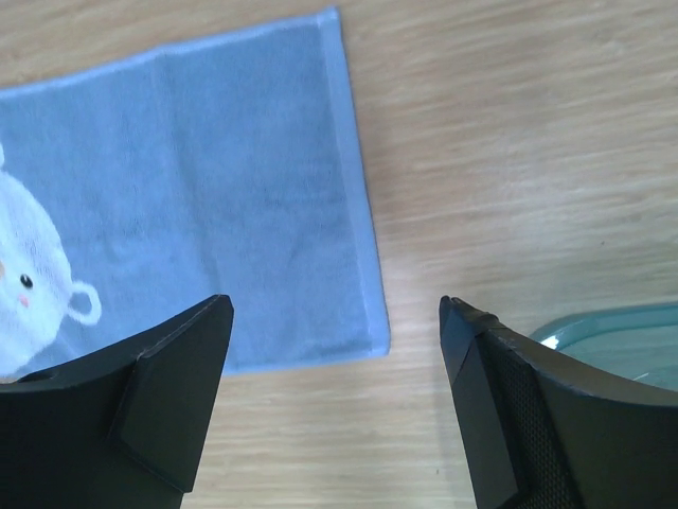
the point at (553, 267) or the point at (507, 414) farther away:
point at (553, 267)
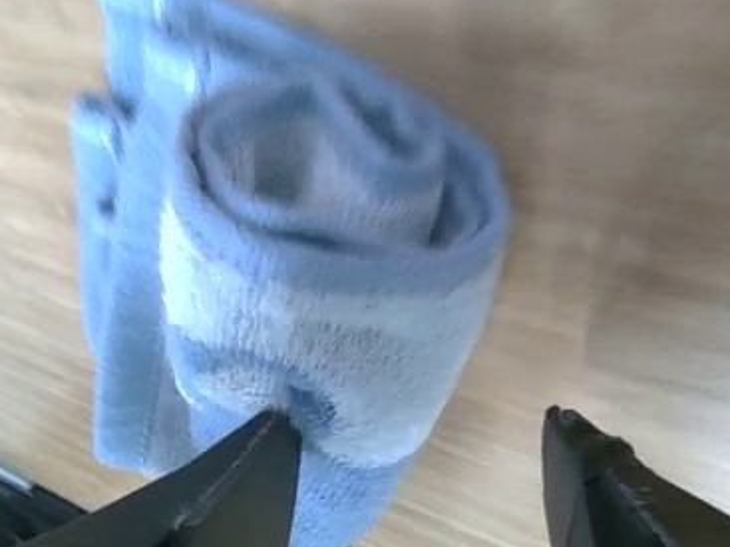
the point at (257, 538) or the point at (120, 269) farther away:
point at (120, 269)
